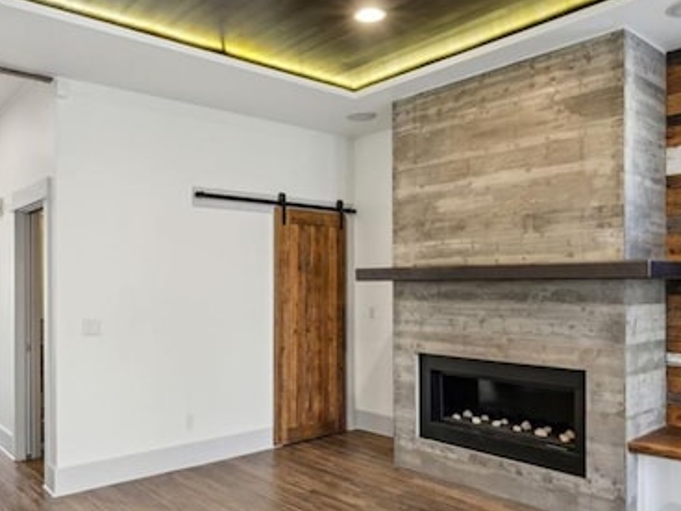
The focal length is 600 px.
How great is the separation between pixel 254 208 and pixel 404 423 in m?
2.25

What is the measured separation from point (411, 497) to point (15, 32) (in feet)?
12.7

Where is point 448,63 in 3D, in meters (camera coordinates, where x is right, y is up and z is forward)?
(0.73, 1.32, 4.24)

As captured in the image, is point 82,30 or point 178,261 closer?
point 82,30

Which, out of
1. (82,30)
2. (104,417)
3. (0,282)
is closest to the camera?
(82,30)

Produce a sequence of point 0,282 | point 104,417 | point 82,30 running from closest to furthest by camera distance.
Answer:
point 82,30, point 104,417, point 0,282

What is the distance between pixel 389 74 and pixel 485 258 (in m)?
1.69

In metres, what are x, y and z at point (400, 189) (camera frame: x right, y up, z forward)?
(0.47, 0.53, 4.90)

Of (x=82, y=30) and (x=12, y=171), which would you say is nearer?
(x=82, y=30)

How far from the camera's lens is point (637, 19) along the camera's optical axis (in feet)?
11.7

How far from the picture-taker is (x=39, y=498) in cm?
394

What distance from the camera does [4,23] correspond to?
327 centimetres

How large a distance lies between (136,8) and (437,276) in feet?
8.67

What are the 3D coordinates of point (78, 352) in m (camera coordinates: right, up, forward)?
(-1.89, -0.70, 4.18)

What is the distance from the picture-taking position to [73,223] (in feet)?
13.8

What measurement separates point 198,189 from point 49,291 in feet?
4.73

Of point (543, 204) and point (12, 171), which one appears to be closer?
point (543, 204)

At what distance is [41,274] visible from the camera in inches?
194

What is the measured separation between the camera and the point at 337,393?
5.98 metres

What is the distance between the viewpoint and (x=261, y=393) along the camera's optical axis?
17.5 ft

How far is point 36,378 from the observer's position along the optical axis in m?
4.86

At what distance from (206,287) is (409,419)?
197 centimetres

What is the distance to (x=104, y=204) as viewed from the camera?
14.3 ft
